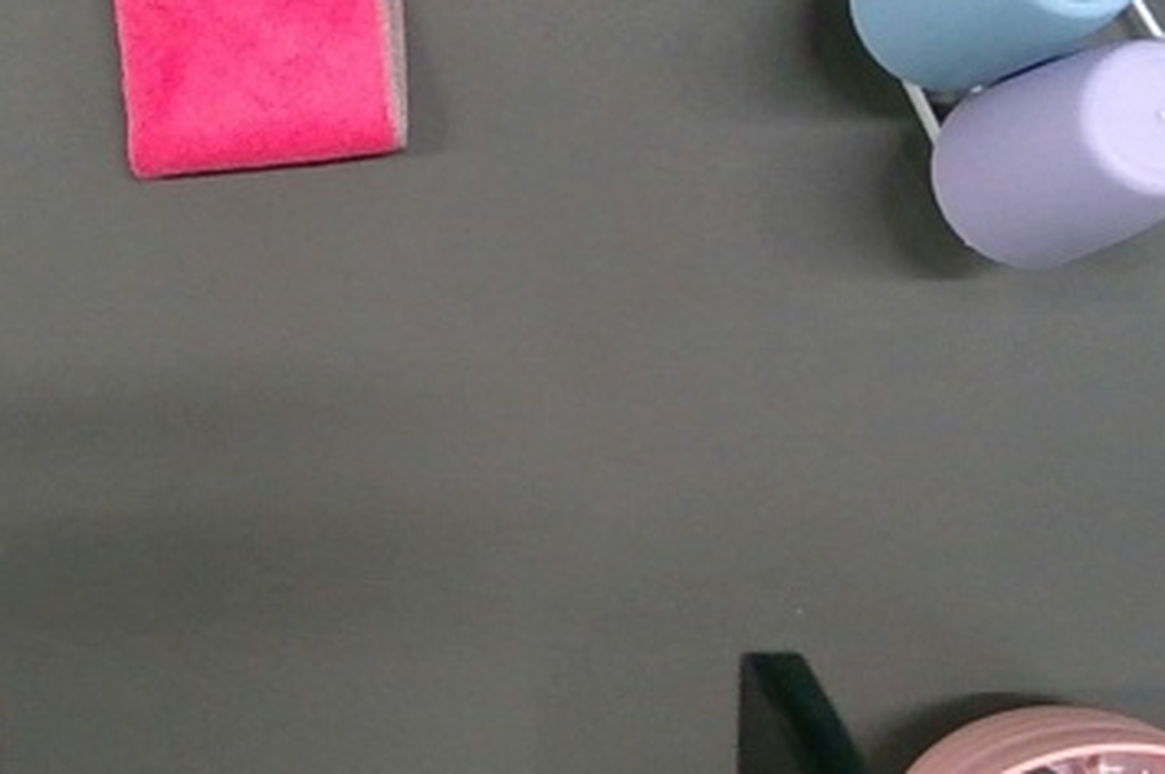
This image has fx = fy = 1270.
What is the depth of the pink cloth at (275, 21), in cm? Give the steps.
Real size ≈ 11.9 cm
Edges: (120, 37), (398, 10)
Size in pixels = sqrt((398 - 120)^2 + (37 - 10)^2) = 279 px
Depth = focal length * real size / size in pixels = 1270 * 11.9 / 279 = 54.2 cm
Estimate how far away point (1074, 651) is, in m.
0.60
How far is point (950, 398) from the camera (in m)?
0.58
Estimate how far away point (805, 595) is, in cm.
59.5
